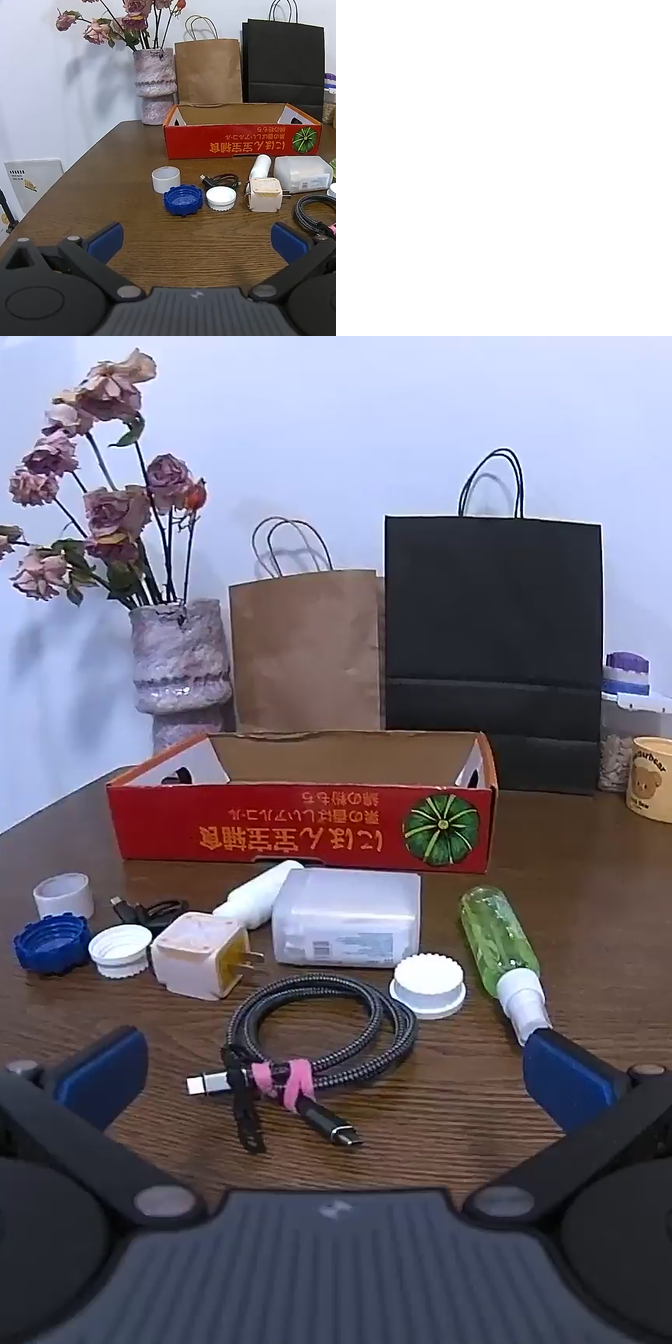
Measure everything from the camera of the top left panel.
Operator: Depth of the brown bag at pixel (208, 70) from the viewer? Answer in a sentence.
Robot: Its depth is about 0.664 m.
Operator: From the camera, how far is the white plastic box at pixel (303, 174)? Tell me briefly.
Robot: About 0.294 m.
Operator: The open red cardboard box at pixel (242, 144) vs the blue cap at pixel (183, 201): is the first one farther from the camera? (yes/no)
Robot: Yes.
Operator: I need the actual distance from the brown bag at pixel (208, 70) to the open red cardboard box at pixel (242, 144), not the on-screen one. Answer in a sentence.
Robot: It comes to 0.345 m.
